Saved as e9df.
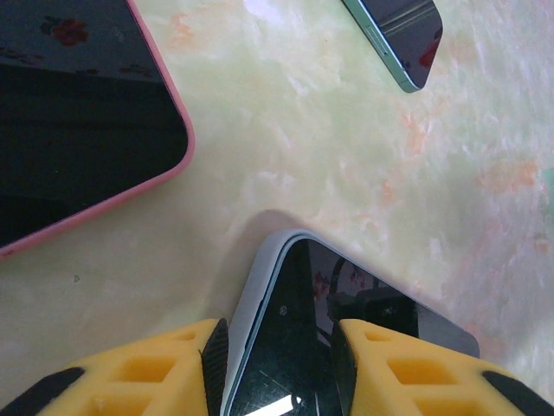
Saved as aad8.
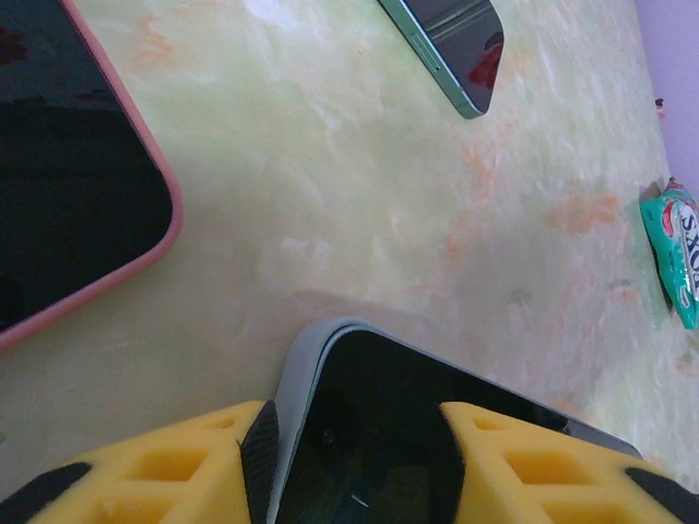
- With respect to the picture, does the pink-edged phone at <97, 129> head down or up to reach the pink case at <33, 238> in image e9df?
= down
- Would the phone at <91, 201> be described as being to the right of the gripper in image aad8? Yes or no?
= No
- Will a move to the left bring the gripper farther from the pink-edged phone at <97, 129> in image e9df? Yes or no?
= No
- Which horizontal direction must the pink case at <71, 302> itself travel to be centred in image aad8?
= right
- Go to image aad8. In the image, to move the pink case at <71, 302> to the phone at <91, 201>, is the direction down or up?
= up
